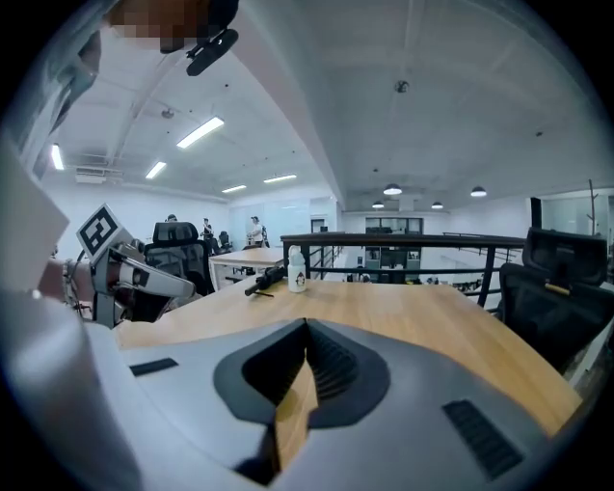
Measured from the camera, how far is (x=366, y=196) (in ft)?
18.650

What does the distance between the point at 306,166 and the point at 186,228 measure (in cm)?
490.7

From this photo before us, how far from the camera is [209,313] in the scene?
0.449 meters

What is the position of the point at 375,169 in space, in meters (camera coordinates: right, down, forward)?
(2.311, -2.590, 4.288)

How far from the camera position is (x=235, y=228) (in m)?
6.023

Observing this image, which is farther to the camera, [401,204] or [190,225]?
[401,204]

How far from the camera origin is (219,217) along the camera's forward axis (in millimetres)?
5820

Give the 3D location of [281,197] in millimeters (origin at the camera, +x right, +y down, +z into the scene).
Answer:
(-1045, -2006, 5794)

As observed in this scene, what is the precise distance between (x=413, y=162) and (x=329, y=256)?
13.361 ft

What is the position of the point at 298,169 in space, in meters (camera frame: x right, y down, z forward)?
(-0.338, -2.908, 5.132)

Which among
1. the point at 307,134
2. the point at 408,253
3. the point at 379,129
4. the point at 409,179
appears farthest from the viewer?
the point at 408,253

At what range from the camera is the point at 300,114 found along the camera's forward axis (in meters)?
1.097

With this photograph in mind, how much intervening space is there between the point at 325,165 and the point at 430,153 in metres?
3.434

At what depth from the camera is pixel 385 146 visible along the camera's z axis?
3107 mm

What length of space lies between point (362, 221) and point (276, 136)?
473.2 cm

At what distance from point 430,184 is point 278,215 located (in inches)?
252.36

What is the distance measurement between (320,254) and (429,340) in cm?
195.4

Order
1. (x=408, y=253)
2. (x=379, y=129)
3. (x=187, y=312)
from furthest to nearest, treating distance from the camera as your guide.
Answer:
(x=408, y=253) > (x=379, y=129) > (x=187, y=312)

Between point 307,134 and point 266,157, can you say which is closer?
point 307,134

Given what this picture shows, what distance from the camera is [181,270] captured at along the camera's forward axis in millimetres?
847

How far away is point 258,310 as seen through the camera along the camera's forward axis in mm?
507

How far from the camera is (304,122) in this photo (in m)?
1.228

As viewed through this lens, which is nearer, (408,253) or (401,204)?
(401,204)
